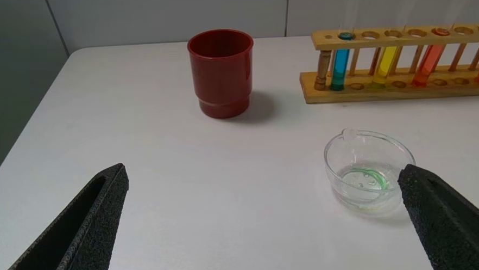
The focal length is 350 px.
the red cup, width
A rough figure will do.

0.07 m

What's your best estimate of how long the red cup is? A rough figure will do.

0.12 m

